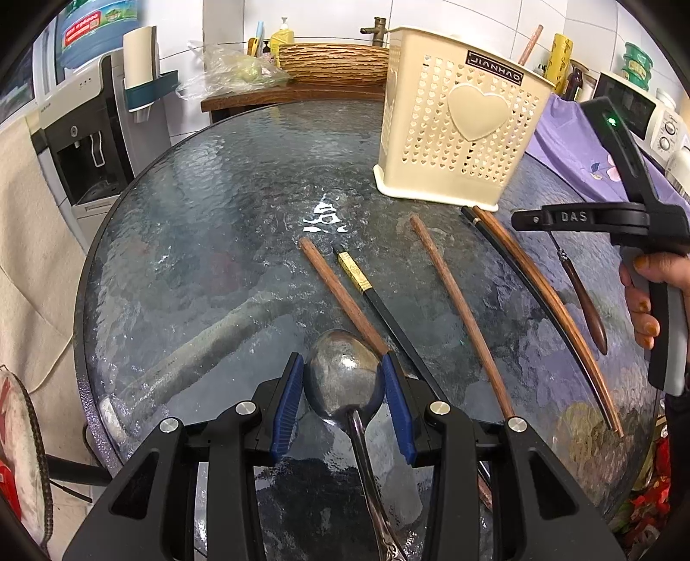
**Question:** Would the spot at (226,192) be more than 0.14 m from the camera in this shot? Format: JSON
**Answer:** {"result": true}

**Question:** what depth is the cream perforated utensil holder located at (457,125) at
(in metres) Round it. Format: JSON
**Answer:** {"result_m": 0.17}

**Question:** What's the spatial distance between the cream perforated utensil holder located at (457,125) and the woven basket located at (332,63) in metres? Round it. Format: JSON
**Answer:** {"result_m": 0.62}

